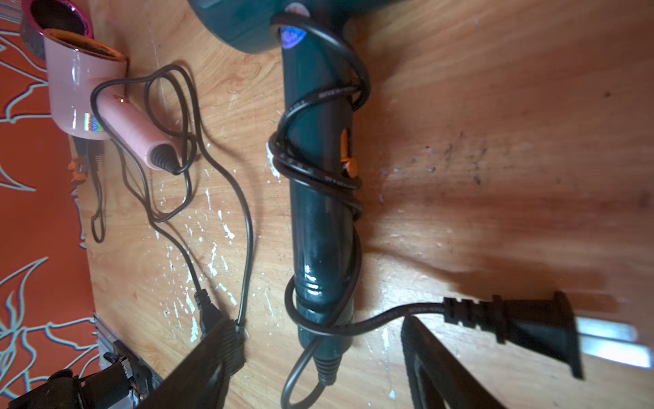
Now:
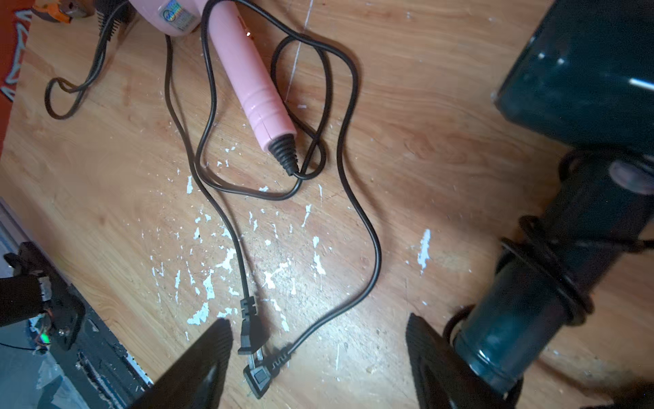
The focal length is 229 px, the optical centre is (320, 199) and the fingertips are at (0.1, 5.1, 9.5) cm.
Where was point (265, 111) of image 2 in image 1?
[138, 140]
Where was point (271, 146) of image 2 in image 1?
[152, 161]
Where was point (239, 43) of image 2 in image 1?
[115, 109]
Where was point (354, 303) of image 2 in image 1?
[254, 247]
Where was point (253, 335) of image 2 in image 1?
[207, 320]
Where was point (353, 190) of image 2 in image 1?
[215, 154]
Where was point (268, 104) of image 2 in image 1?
[137, 134]
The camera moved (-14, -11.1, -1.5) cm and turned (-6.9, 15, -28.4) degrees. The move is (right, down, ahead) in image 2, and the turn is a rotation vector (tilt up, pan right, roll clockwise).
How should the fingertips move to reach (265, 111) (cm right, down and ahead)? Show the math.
In image 1: (138, 140)
Lens distortion: small
With the camera's turn undone = (138, 140) rotated by (6.9, -15, 28.4) degrees = (78, -41)
Disparity in x = 78 - 265 = -187 px
Pixels from centre = 78 - 320 = -242 px
Depth = (focal length × move right - pixels from centre × move ahead) / disparity = (229 × (-14) - (-242) × (-1.5)) / (-187) = (-3206 - 363) / (-187) = -3569 / (-187) = 19.1 cm
Right of the camera ≈ -4.5 cm
Down from the camera ≈ -6.8 cm
From the fingertips = (right, down, depth) - fingertips = (-4.5, -6.8, 19.1) - (0.1, 5.1, 9.5) = (-4.6, -11.9, 9.6) cm
Between the fingers? no
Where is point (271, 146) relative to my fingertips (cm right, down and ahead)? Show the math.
In image 1: (152, 161)
Lens distortion: small
With the camera's turn undone = (152, 161) rotated by (6.9, -15, 28.4) degrees = (87, -1)
Disparity in x = 87 - 271 = -184 px
Pixels from centre = 87 - 320 = -233 px
Depth = (focal length × move right - pixels from centre × move ahead) / disparity = (229 × (-14) - (-233) × (-1.5)) / (-184) = (-3206 - 349.5) / (-184) = -3555.5 / (-184) = 19.3 cm
Right of the camera ≈ -4.1 cm
Down from the camera ≈ -4.1 cm
From the fingertips = (right, down, depth) - fingertips = (-4.1, -4.1, 19.3) - (0.1, 5.1, 9.5) = (-4.2, -9.2, 9.8) cm
Between the fingers? no
